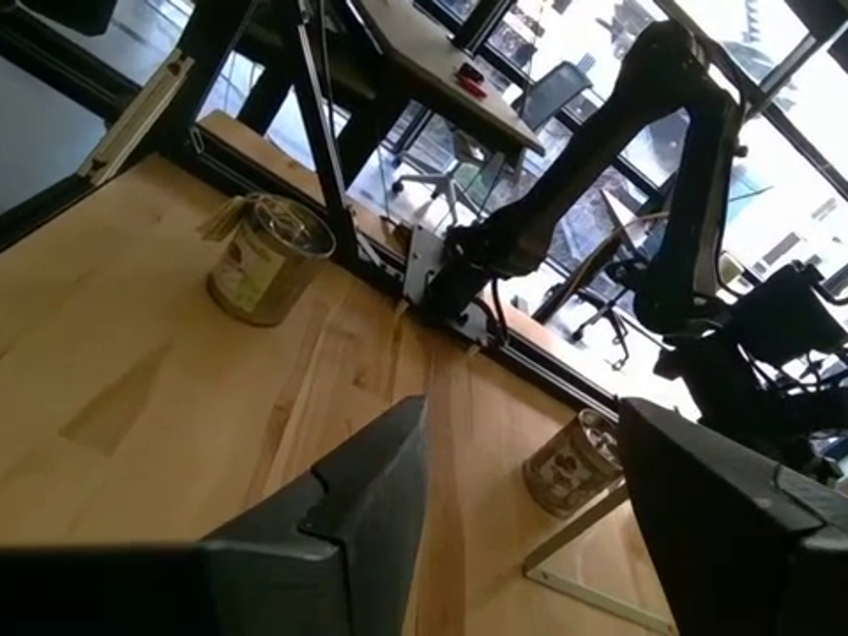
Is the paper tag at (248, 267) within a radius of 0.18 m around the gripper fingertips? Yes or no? no
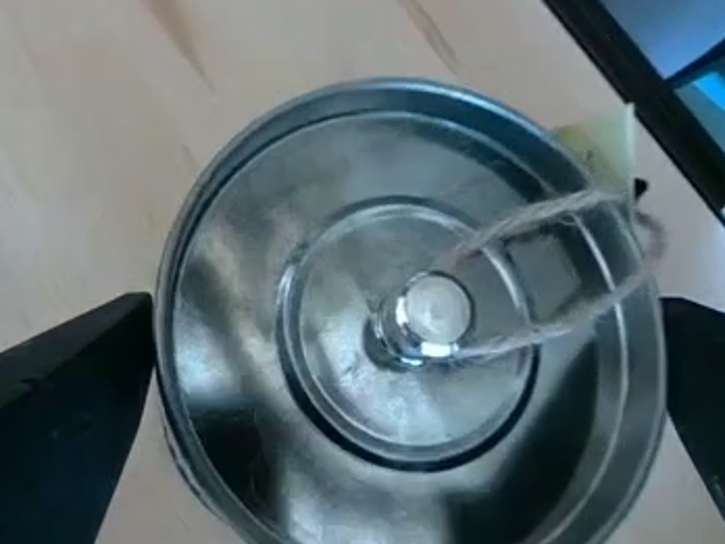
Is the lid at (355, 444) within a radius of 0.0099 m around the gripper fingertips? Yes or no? no
